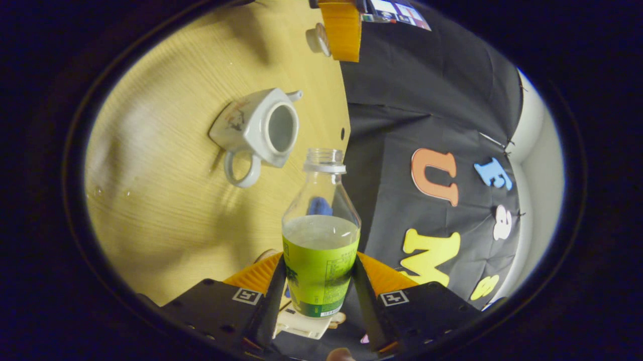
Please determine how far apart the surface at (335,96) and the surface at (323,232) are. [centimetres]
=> 60.9 cm
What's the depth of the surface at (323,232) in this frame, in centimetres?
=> 10.1 cm
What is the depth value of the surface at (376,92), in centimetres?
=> 76.8 cm
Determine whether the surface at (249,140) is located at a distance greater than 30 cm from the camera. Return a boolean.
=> false
